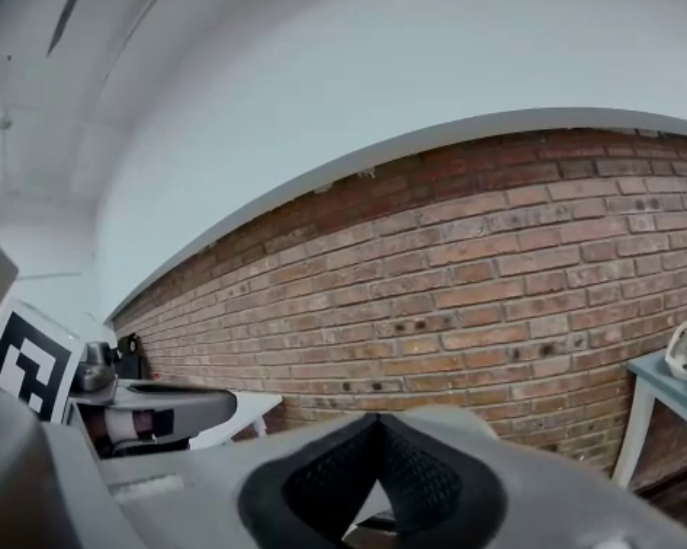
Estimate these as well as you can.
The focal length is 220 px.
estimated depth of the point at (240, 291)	89 cm.
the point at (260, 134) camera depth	66 cm.
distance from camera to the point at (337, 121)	54 cm.
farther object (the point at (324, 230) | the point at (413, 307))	The point at (324, 230).
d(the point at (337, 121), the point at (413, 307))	55 cm.
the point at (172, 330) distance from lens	123 cm.
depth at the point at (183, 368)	118 cm.
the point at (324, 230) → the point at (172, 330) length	125 cm.
